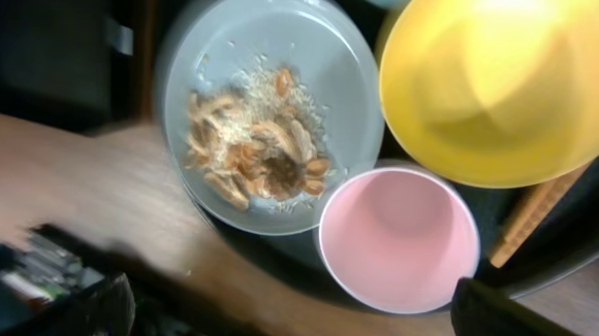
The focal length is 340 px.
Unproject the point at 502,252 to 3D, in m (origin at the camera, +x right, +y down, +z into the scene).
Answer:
(0.135, 0.056, 0.225)

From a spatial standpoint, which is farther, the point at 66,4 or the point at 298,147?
the point at 66,4

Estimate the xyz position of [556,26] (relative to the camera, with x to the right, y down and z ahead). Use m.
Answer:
(0.149, -0.082, 0.198)

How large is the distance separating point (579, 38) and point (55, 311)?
10.09 inches

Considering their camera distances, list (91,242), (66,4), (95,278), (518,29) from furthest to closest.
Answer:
(91,242)
(95,278)
(66,4)
(518,29)

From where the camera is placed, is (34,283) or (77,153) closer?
(77,153)

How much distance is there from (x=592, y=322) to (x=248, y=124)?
27.3 cm

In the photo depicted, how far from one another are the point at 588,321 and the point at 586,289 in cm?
2.2

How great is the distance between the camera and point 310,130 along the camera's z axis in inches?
10.27

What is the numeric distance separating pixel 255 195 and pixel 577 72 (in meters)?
0.228

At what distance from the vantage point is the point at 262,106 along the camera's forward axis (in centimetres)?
26.7

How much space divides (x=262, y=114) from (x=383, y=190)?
0.110 metres

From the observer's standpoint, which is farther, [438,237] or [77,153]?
[77,153]

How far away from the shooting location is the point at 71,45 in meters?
0.321

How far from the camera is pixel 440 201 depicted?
238 millimetres

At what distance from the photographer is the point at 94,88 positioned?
0.318 meters

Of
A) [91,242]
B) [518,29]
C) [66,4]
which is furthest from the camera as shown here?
[91,242]

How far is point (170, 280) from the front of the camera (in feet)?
1.170

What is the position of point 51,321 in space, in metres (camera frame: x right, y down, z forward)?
(-0.049, 0.030, 0.064)

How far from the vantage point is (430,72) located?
0.228 meters

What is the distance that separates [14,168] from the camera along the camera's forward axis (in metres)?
0.432

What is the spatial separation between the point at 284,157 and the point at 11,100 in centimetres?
36.4

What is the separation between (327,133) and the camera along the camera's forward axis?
0.258 m
